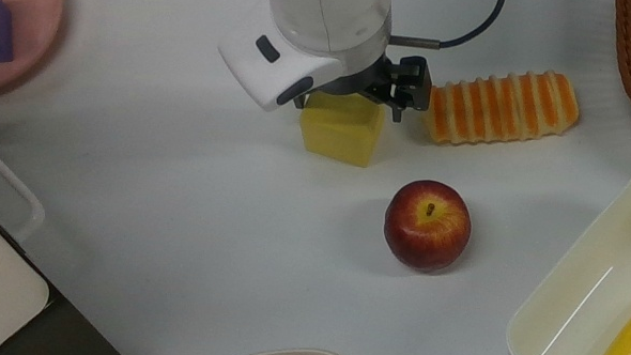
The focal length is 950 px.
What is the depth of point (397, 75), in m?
0.805
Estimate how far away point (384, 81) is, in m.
0.807
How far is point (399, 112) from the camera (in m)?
0.873
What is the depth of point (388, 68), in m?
0.805
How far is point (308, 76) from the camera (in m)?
0.697
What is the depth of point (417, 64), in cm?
80.3
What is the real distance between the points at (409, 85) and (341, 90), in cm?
6.4
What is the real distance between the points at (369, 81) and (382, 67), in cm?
1.9
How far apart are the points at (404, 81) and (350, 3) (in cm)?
19.9
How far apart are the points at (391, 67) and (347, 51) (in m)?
0.124
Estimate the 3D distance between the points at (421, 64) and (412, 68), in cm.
1.0
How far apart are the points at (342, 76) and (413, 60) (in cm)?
8.4
